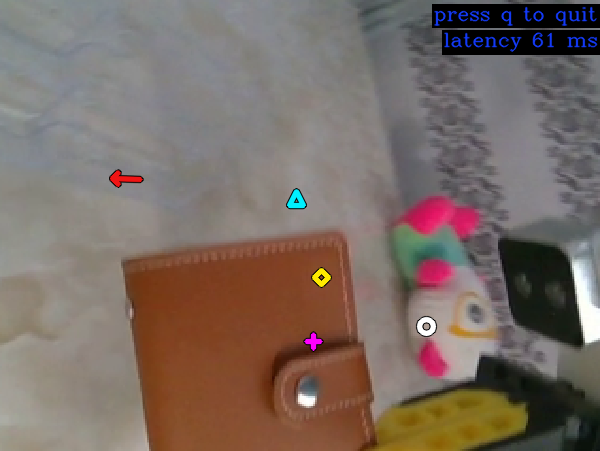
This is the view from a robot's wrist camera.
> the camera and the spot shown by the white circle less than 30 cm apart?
no
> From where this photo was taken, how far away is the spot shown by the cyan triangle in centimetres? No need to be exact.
roughly 50 cm
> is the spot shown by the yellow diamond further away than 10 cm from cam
yes
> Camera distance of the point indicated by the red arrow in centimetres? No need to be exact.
roughly 30 cm
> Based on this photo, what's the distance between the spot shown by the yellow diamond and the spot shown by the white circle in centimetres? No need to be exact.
roughly 43 cm
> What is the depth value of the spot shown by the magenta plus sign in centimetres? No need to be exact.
roughly 21 cm
